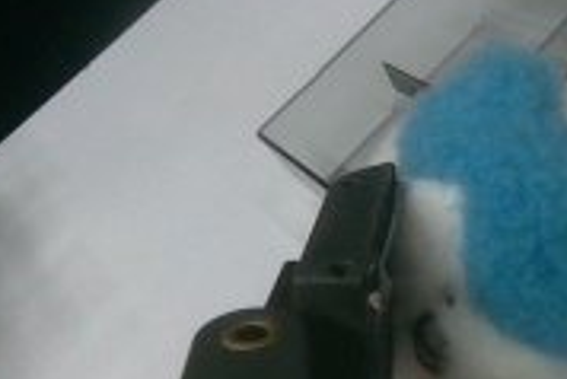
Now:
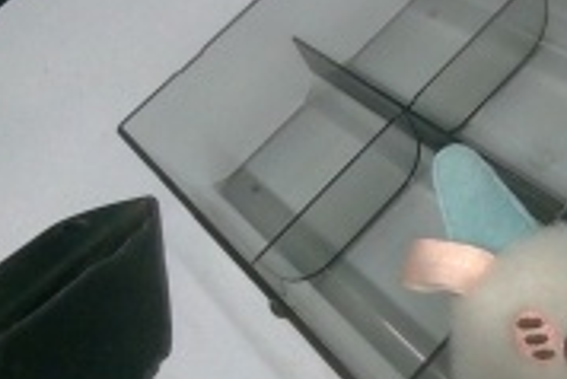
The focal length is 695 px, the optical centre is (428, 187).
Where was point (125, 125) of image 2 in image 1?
[264, 130]
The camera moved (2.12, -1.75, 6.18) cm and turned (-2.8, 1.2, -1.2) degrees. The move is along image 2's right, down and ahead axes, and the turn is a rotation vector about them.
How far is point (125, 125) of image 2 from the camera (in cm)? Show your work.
In image 1: (264, 130)
Lens distortion: small
Without the rotation = (264, 130) rotated by (2.8, -1.2, 1.2) degrees = (249, 92)
Shift in x = 249 - 125 = 124 px
Pixels from centre = 249 - 428 = -179 px
Depth = (focal length * move right - pixels from centre * move ahead) / shift = (695 * 2.12 - (-179) * 6.18) / 124 = (1473.4 - (-1106.22)) / 124 = 2579.62 / 124 = 20.8 cm
